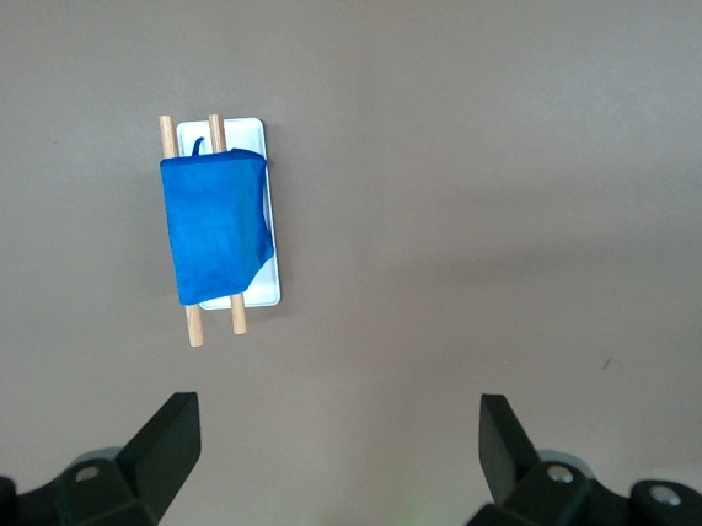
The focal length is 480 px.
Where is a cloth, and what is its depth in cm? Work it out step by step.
Position in the image: (220, 236)
Edges: (211, 154), (230, 294)
Span in the image = √((230 − 211)² + (294 − 154)²) = 141 px
Physical span ≈ 15.1 cm
Depth = focal length × physical span ÷ span in the image = 480 × 15.1 ÷ 141 = 51.4 cm
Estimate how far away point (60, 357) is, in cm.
64.1
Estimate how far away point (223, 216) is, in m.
0.503
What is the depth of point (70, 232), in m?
0.613
